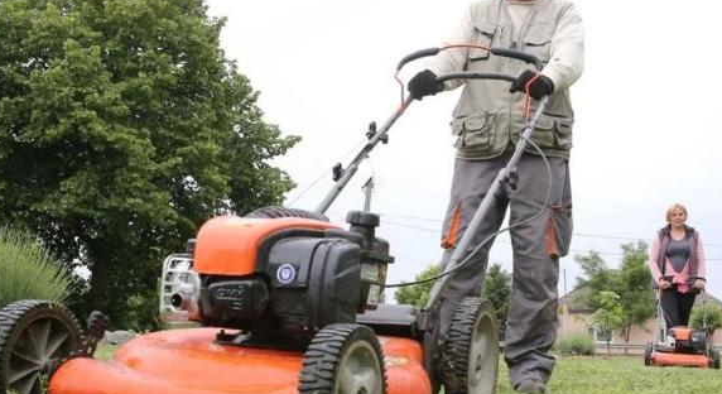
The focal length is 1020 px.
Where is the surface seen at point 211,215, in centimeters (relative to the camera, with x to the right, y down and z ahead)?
(-333, 41, 2285)

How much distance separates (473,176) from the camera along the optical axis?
15.4 ft

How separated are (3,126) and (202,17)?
19.4 feet

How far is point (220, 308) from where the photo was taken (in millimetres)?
2916

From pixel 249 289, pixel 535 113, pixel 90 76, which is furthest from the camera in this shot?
pixel 90 76

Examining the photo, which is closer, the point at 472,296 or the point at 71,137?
the point at 472,296

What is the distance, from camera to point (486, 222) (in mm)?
4608

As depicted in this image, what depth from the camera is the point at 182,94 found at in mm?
23769

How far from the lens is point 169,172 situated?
2140 cm

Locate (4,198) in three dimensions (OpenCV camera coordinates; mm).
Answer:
(-7329, 39, 21199)

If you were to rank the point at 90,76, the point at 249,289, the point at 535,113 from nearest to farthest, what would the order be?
1. the point at 249,289
2. the point at 535,113
3. the point at 90,76

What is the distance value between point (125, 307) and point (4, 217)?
13.1 feet

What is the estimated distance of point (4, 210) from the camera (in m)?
21.4

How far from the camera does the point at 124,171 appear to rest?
806 inches

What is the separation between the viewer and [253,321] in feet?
9.78

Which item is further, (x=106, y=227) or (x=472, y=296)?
(x=106, y=227)

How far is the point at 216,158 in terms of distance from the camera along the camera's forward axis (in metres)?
23.2

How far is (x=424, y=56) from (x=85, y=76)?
1743 cm

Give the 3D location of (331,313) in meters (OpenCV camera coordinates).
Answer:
(-0.08, 0.33, 2.91)

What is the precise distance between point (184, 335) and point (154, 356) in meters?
0.28

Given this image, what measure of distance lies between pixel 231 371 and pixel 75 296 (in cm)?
1964

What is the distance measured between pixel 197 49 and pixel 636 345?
1606cm

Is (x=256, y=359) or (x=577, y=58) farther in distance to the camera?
(x=577, y=58)
